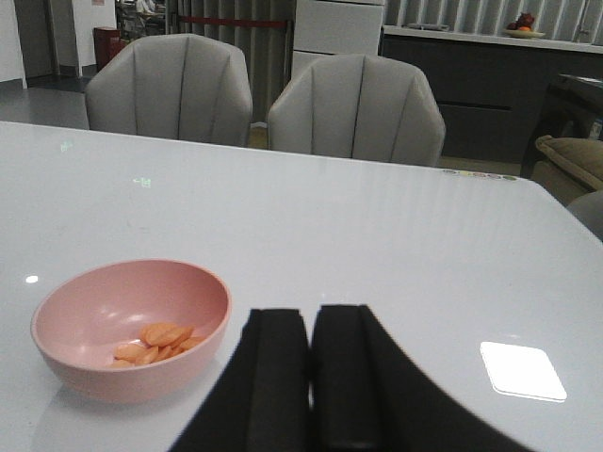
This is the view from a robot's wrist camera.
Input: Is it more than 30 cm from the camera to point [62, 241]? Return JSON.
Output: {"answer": true}
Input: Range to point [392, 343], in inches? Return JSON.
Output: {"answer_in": 4}
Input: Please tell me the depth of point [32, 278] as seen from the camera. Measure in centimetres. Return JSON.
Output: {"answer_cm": 46}
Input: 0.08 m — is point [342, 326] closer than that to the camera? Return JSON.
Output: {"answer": false}
